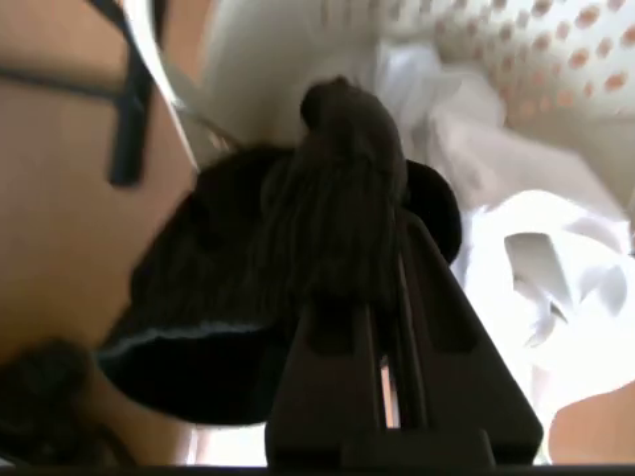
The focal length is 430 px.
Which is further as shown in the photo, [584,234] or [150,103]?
[150,103]

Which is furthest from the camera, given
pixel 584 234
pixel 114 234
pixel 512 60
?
pixel 114 234

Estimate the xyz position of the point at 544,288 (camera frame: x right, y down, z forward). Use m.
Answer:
(0.172, 0.039, 0.312)

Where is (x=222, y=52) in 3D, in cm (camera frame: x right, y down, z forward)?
(-7.4, -14.7, 34.4)

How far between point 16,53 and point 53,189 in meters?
0.189

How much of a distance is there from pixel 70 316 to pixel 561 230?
64.5cm

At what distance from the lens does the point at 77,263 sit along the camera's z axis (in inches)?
24.99

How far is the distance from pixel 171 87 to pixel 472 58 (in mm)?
435

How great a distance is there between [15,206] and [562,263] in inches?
27.08

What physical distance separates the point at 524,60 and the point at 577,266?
30.2 centimetres

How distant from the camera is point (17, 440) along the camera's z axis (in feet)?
1.424

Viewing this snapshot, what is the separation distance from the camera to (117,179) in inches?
23.85

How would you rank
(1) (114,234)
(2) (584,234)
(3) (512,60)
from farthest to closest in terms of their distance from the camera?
(1) (114,234) > (3) (512,60) > (2) (584,234)

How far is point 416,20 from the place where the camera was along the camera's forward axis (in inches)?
20.97

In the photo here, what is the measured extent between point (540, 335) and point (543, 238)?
2.93 inches

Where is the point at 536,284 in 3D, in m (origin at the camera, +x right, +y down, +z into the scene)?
(0.168, 0.036, 0.317)

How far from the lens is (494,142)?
1.296ft

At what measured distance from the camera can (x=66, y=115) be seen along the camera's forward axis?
0.614 metres

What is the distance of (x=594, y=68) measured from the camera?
41.3 centimetres

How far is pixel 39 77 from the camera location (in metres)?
0.604

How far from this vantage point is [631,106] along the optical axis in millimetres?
386

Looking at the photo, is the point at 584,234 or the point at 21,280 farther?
the point at 21,280
